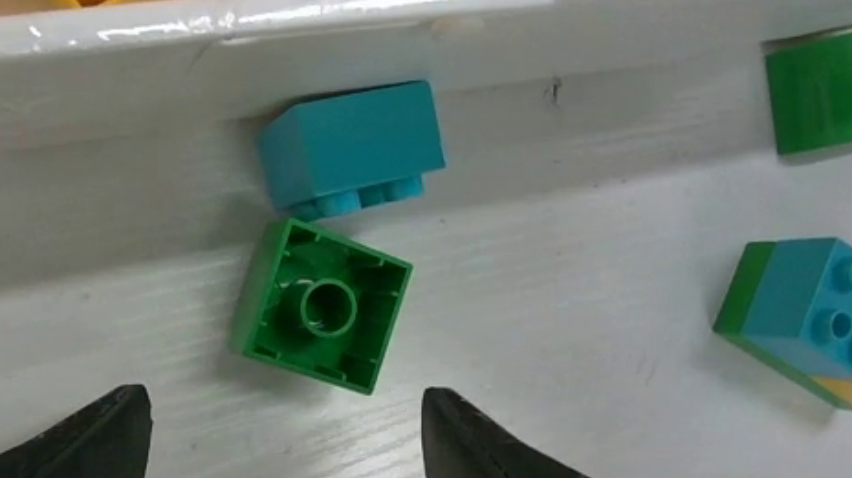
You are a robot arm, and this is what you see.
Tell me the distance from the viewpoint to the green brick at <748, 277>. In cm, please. Roughly 21.7 centimeters from the viewpoint.
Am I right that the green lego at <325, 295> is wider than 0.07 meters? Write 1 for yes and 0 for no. 0
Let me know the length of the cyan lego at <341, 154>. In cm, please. 4.1 centimeters, roughly.
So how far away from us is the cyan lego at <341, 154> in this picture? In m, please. The cyan lego at <341, 154> sits about 0.148 meters away.
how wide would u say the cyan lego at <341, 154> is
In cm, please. Looks like 2.5 centimeters.
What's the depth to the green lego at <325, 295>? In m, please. Roughly 0.163 meters from the viewpoint.
